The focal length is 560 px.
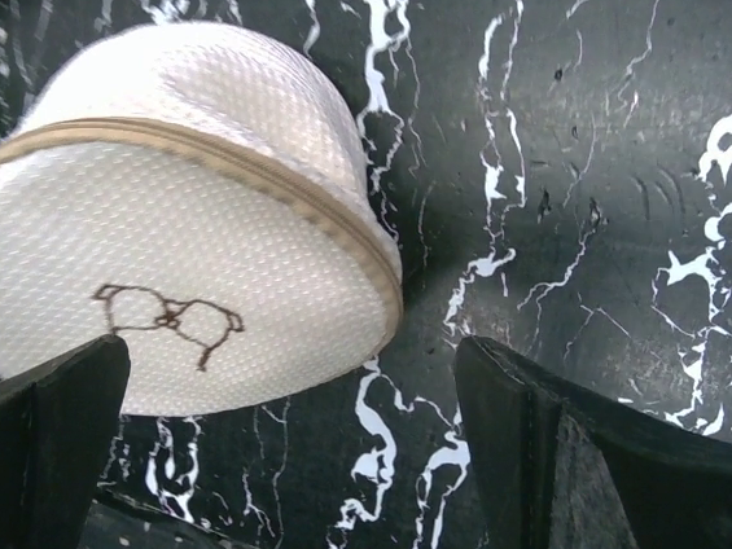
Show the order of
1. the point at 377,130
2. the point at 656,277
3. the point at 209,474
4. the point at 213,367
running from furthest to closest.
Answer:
the point at 209,474
the point at 377,130
the point at 656,277
the point at 213,367

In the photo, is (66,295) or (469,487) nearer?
(66,295)

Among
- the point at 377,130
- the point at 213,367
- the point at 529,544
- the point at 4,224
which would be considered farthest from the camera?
the point at 377,130

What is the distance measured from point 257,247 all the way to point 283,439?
0.587 feet

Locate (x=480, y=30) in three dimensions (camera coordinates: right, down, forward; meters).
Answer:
(0.051, -0.110, 0.258)

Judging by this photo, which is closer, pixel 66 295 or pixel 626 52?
pixel 66 295

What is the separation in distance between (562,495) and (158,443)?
32.2 centimetres

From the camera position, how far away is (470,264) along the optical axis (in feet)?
0.902

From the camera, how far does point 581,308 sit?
0.262 metres

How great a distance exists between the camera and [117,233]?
0.171m

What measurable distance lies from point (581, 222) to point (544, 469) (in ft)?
0.592

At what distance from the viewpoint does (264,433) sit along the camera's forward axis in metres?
0.328

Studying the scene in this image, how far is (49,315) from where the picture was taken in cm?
19.1

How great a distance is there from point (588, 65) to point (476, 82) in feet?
0.154

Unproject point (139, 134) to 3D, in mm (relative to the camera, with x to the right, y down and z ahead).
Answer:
(-62, -39, 150)

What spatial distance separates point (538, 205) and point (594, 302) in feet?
0.164

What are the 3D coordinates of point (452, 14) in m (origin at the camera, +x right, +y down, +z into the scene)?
(0.039, -0.118, 0.261)

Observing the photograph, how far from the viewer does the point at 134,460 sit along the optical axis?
366mm

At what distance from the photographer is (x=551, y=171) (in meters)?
0.257

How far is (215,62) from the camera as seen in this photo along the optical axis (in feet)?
0.620

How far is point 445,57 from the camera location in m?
0.265

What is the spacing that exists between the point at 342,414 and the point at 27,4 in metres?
0.322

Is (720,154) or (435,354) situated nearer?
(720,154)
